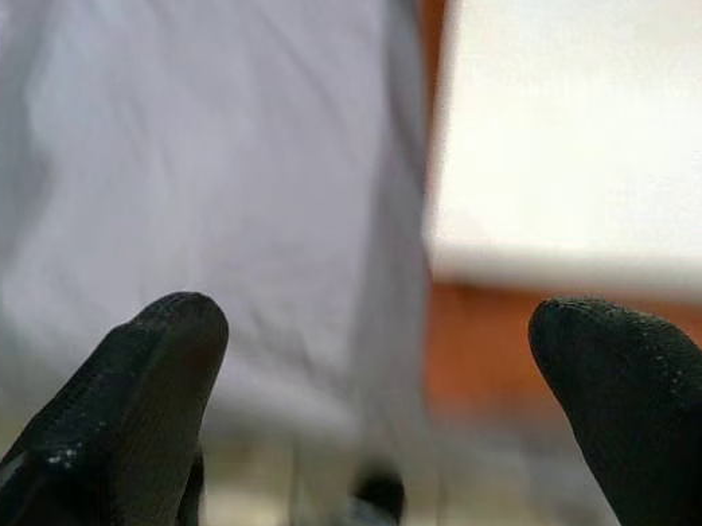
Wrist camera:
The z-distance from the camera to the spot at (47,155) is 30.9 centimetres.
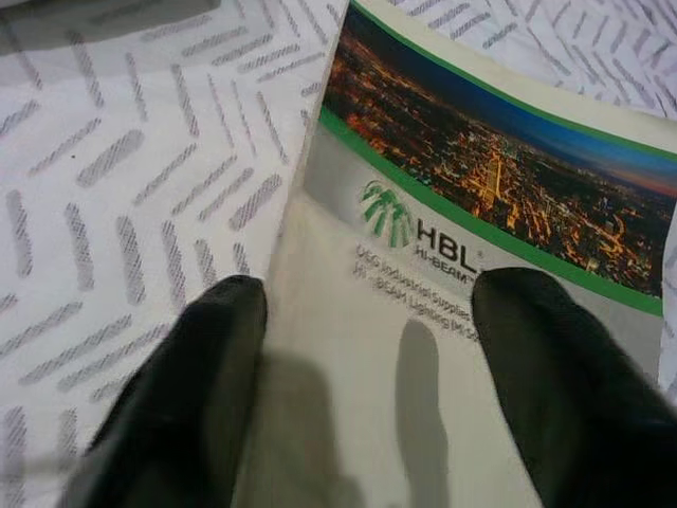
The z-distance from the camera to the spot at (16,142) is 14.2 centimetres.
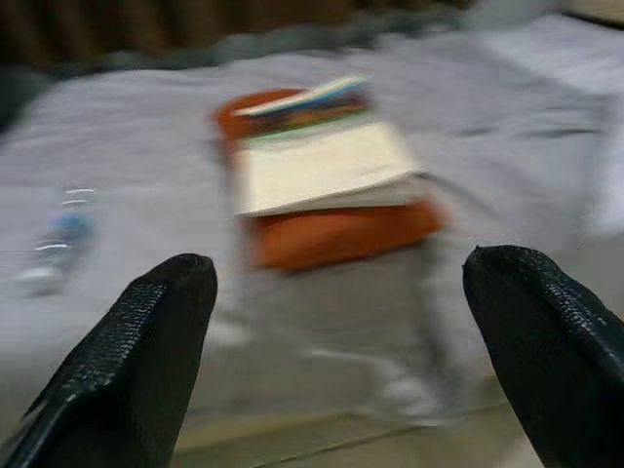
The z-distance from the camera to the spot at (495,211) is 51.3 centimetres.
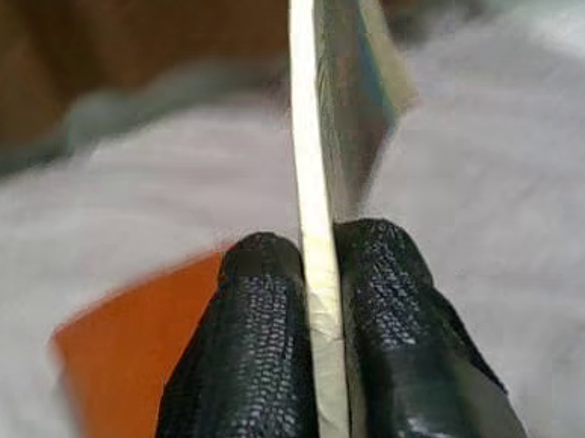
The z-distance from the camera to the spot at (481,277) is 57.6 centimetres.
